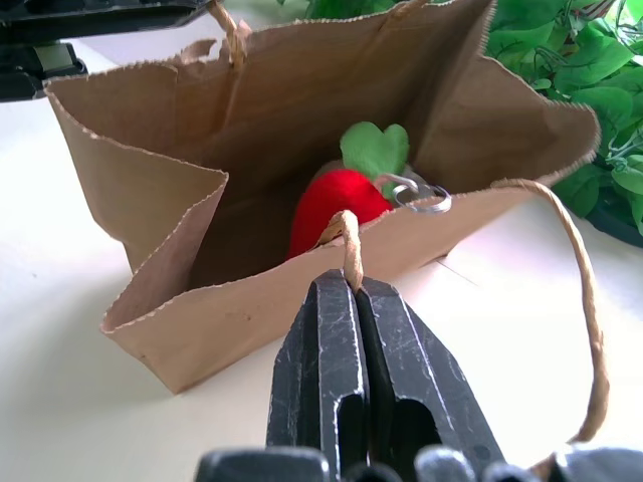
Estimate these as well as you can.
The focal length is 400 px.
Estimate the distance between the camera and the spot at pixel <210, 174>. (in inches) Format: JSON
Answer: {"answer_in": 5.0}
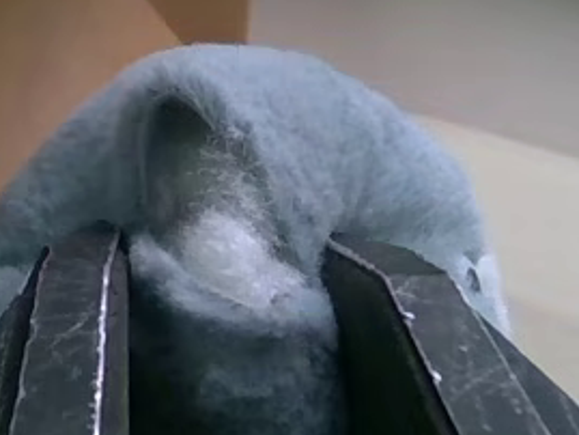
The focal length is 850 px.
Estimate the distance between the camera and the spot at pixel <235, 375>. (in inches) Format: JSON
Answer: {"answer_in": 3.0}
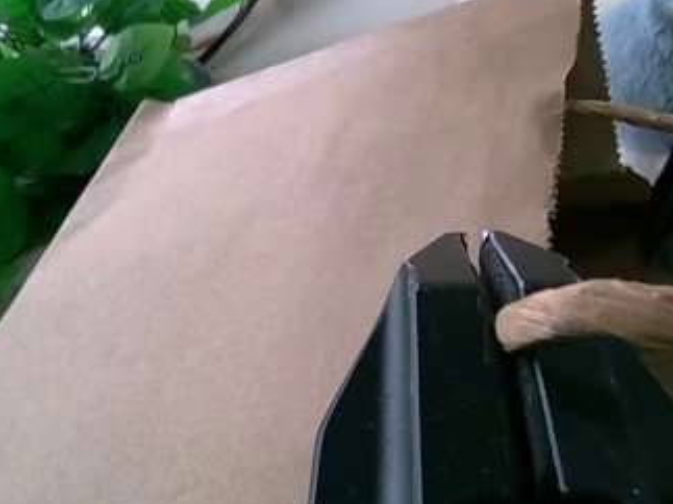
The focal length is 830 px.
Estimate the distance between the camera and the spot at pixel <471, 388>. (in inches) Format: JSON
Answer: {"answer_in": 2.6}
